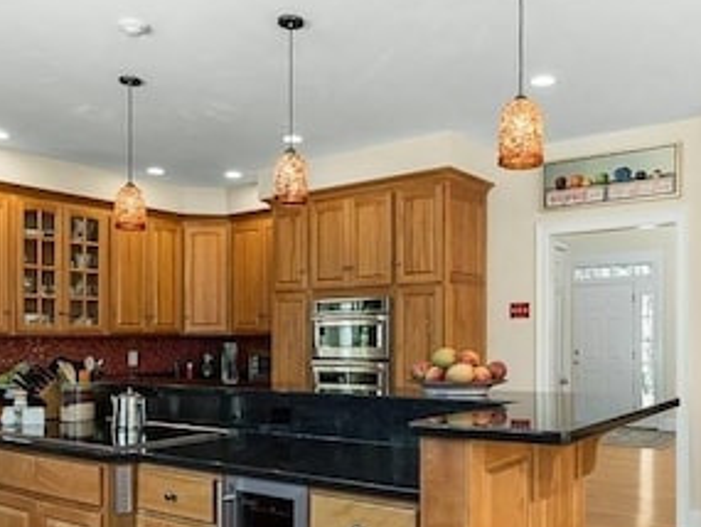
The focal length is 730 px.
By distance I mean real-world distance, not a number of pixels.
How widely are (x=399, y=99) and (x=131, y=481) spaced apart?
2.79 meters

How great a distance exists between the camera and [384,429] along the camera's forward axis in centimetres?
272

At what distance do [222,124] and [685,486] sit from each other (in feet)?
12.6

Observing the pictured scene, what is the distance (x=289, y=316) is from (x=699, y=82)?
3.30 m

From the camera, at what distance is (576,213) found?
510 centimetres

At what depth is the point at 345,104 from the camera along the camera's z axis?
15.1 feet

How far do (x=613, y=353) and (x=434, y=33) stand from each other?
21.5ft

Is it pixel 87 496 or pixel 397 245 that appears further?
pixel 397 245

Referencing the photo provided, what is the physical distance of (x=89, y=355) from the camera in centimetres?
644

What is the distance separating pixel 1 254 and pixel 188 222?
175 centimetres

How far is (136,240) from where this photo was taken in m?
6.60

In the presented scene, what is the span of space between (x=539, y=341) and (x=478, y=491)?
3.57 metres

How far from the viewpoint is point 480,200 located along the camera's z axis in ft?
18.0

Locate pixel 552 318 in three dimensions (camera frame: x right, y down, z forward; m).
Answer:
(1.48, 0.41, 5.21)

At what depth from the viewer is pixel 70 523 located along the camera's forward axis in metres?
2.70

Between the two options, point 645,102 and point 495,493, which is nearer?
point 495,493

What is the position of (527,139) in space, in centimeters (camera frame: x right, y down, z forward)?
(64, -44, 265)

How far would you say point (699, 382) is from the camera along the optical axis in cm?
444

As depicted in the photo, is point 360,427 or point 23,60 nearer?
point 360,427

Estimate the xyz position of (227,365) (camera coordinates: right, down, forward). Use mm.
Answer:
(-1158, 1002, 7125)

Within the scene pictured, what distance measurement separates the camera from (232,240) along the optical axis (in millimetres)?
7068

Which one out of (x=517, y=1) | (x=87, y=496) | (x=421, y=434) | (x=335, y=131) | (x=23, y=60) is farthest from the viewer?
(x=335, y=131)

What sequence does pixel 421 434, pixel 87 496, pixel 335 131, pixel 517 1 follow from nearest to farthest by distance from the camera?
pixel 421 434, pixel 87 496, pixel 517 1, pixel 335 131
